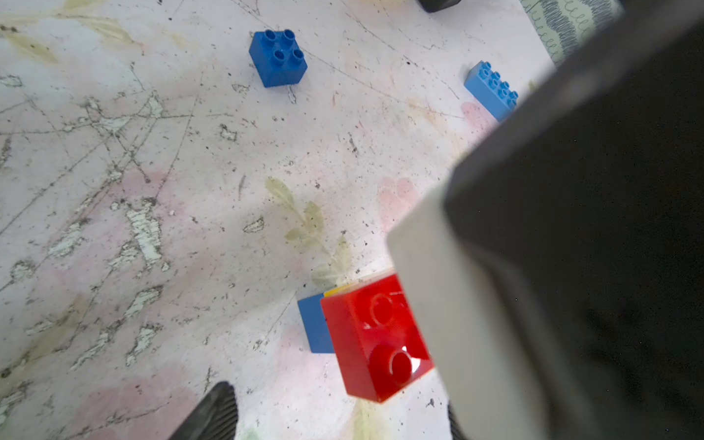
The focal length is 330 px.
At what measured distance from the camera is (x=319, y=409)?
0.20m

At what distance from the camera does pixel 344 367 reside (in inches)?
4.51

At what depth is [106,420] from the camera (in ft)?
0.50

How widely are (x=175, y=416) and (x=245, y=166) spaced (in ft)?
0.46

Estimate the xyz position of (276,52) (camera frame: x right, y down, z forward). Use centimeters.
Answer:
(-5.5, -11.3, 23.6)

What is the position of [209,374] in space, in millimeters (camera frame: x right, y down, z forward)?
(-77, 77, 178)

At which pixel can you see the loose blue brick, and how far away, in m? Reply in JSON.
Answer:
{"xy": [277, 56], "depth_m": 0.239}

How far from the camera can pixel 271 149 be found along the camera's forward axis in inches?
9.33

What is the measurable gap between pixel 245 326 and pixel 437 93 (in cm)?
29.5

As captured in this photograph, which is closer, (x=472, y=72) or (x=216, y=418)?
(x=216, y=418)

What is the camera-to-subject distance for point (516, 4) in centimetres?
55.1

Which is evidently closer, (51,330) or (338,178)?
(51,330)

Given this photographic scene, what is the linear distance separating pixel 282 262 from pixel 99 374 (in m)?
0.10

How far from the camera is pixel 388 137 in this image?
0.30 m

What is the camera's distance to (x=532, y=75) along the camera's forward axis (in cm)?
50.0

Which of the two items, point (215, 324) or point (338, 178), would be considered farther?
point (338, 178)

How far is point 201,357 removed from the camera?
17.8 cm

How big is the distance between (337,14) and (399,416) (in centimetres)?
32.6
